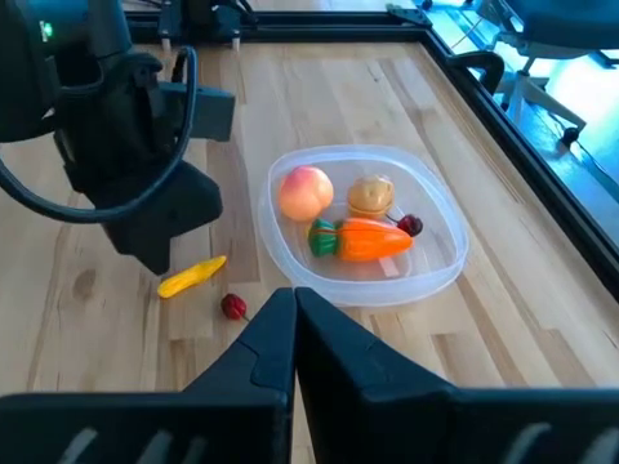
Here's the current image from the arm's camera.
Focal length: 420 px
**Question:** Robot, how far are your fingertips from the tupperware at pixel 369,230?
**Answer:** Around 27.1 cm.

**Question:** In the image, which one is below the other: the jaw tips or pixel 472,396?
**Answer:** Pixel 472,396.

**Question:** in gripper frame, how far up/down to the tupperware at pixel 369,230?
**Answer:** Down: 6.9 cm.

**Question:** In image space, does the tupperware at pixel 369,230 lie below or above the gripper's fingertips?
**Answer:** Above.

